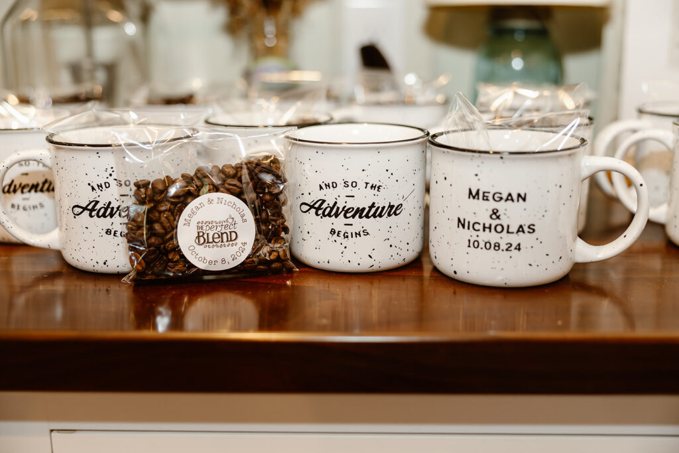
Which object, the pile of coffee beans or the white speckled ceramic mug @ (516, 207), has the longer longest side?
the white speckled ceramic mug
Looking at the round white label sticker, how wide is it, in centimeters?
4.7 centimetres
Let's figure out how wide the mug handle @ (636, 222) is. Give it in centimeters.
4.4 centimetres
